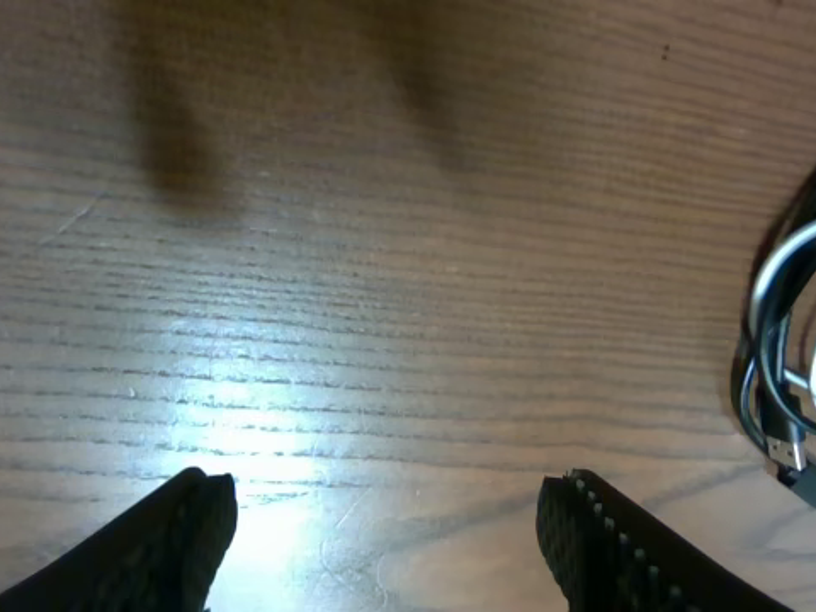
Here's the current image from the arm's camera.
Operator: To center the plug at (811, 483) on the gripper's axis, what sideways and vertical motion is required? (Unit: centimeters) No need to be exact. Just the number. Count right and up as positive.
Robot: 18, -10
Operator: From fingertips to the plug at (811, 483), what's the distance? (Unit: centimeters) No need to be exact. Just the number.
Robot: 24
